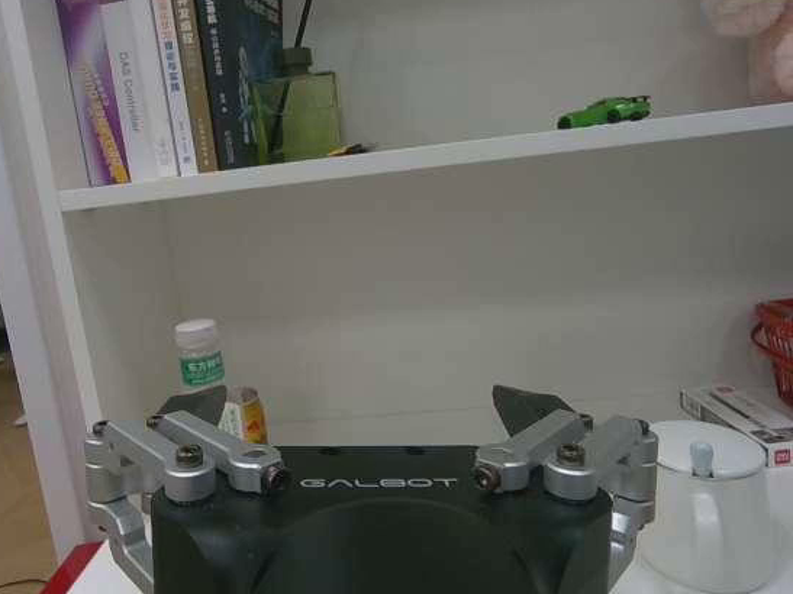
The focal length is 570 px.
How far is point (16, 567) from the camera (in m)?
1.74
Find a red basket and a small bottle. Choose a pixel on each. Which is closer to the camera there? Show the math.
Red basket: at (771, 333), depth ≈ 64.5 cm
Small bottle: at (194, 336), depth ≈ 54.3 cm
Comparison: 54.3 < 64.5
Answer: small bottle
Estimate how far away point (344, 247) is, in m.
0.74
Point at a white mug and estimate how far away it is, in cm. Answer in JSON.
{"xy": [711, 539], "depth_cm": 40.1}
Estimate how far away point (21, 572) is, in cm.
171.1
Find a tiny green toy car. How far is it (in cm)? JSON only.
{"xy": [616, 109], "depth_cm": 50.0}
